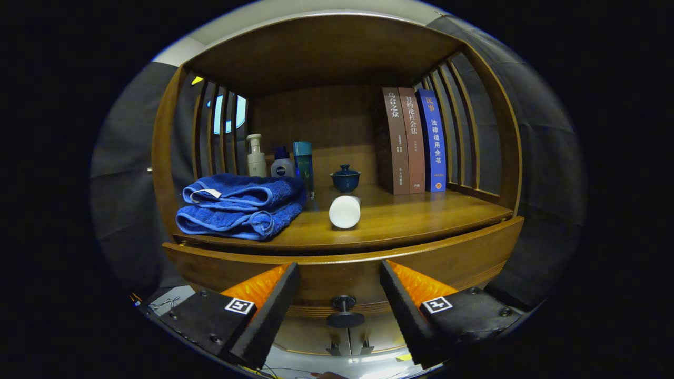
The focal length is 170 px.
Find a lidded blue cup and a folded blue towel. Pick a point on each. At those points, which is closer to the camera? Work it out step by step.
Lidded blue cup: pixel (345, 177), depth ≈ 37.3 cm
Folded blue towel: pixel (239, 206), depth ≈ 18.2 cm
Depths: 18.2 < 37.3
Closer to the camera: folded blue towel
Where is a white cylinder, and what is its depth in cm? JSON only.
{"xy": [345, 211], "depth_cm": 19.7}
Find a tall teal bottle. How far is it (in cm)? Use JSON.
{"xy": [303, 163], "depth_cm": 35.2}
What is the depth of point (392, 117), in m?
0.302
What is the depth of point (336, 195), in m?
0.376
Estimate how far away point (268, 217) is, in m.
0.179
